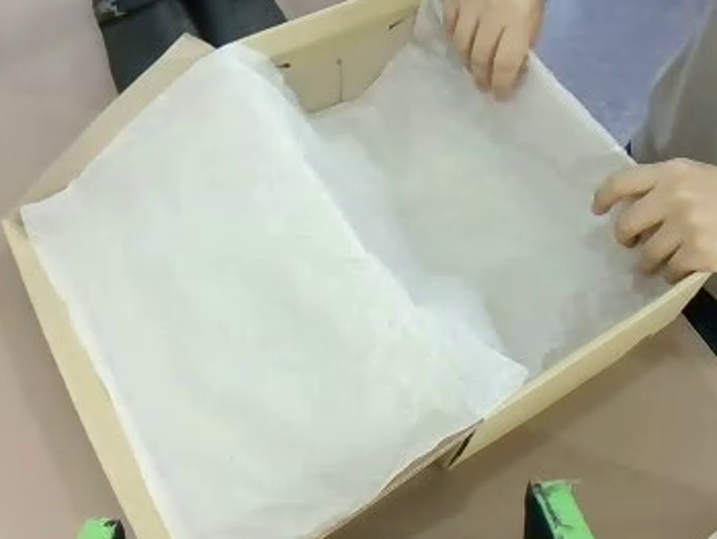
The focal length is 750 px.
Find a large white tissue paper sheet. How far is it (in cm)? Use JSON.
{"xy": [306, 300], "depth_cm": 45.9}
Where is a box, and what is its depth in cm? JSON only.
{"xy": [334, 50], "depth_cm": 59.9}
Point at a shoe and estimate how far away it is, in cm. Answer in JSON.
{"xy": [142, 17], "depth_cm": 67.1}
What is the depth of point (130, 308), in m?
0.535
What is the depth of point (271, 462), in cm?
46.3
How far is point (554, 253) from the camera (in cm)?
55.5
